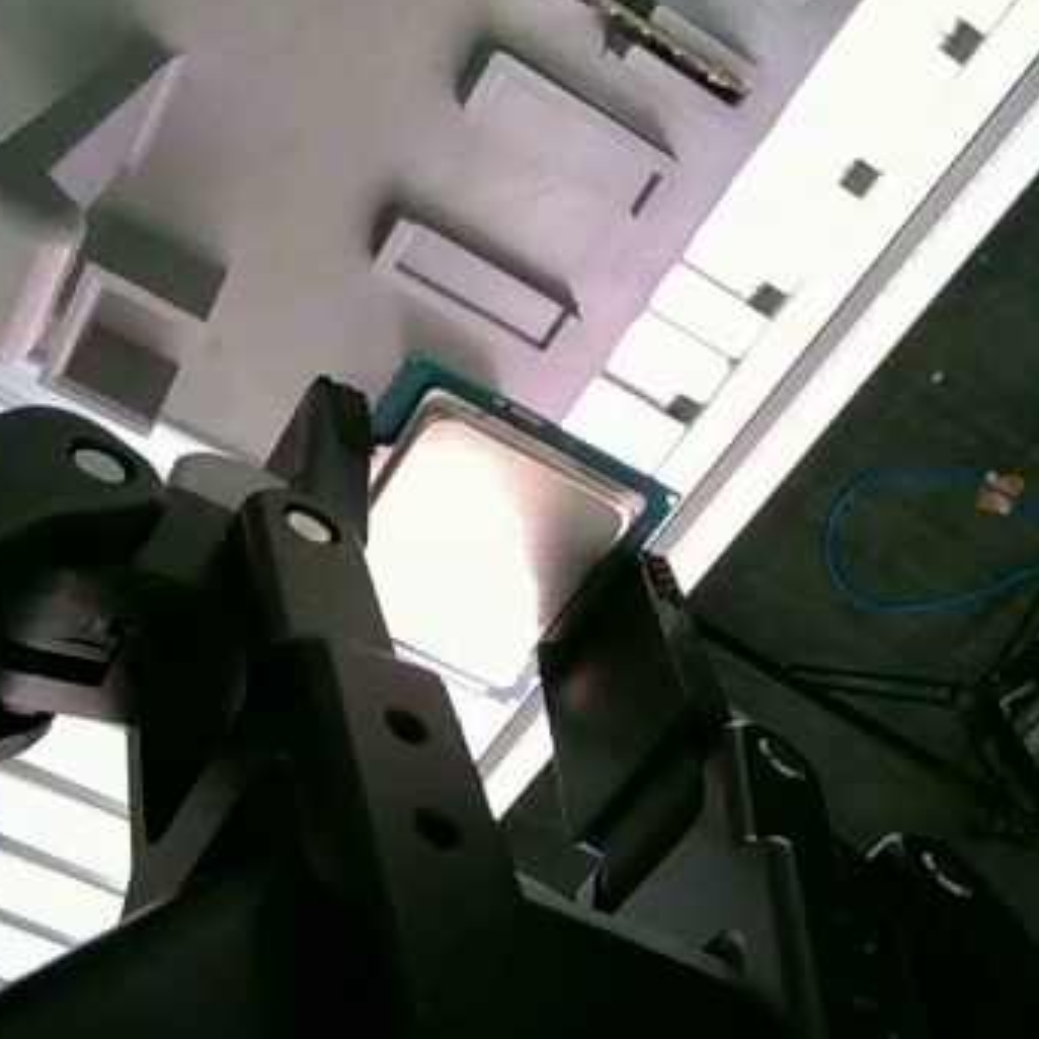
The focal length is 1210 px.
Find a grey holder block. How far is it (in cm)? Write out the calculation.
Pixel: (545, 120)
Edges: (472, 77), (656, 189)
Span in the image = √((656 - 472)² + (189 - 77)²) = 215 px
True span ≈ 5.7 cm
Distance = focal length · true span / span in the image = 1210 · 5.7 / 215 = 32.1 cm
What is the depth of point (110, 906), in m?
0.488
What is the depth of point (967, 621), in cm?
141.8
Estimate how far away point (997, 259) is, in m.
1.182
